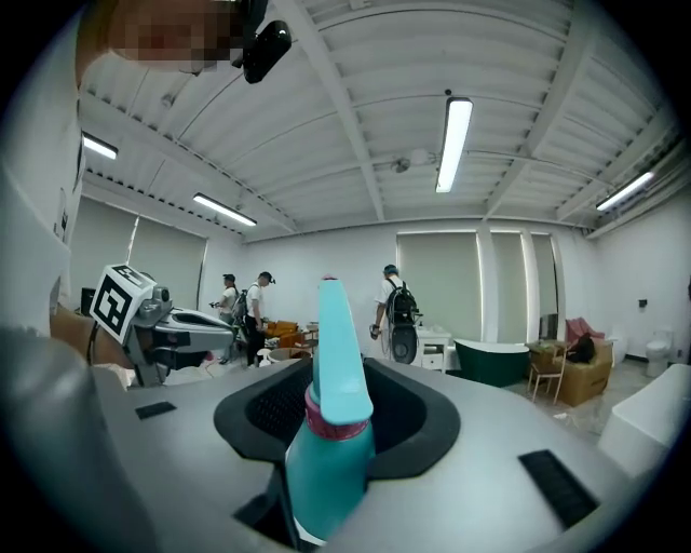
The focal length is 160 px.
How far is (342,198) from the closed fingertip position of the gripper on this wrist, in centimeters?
272.3

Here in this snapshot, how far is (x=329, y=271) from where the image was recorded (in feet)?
10.453

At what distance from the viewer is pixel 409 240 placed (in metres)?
2.859

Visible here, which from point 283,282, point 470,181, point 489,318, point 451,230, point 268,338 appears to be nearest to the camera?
point 470,181

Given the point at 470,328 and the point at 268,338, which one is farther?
the point at 268,338

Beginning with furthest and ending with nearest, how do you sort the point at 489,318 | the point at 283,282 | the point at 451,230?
1. the point at 283,282
2. the point at 451,230
3. the point at 489,318

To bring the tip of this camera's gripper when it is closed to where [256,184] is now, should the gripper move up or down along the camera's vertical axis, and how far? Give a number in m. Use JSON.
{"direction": "up", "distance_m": 1.444}

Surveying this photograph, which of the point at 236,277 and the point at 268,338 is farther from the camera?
the point at 236,277

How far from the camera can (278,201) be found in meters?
2.560

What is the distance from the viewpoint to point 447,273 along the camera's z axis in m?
2.584

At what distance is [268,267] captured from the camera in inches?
146.12

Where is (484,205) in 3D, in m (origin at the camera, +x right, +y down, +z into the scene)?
(2.394, -1.231, 2.160)

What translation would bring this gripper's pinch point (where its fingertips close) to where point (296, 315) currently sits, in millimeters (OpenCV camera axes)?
(-1010, 757, 3191)

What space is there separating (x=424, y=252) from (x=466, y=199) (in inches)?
45.76

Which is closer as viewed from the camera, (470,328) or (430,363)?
(430,363)

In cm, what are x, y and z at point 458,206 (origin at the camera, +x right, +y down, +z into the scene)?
(194.2, -120.8, 233.2)

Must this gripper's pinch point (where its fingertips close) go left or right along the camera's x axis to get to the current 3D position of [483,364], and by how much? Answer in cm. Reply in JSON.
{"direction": "right", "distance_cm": 183.3}

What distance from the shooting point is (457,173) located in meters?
1.677

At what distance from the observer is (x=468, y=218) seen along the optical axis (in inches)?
97.78

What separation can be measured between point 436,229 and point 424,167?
1277mm

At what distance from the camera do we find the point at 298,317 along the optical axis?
327.9 cm

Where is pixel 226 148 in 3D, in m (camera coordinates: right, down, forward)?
(-1.367, -1.488, 1.333)

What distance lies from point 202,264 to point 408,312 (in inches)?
172.76

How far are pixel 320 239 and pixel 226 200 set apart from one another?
193.2 cm

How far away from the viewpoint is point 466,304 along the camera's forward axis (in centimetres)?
241.4

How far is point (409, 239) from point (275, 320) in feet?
10.758

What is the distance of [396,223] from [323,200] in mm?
1403
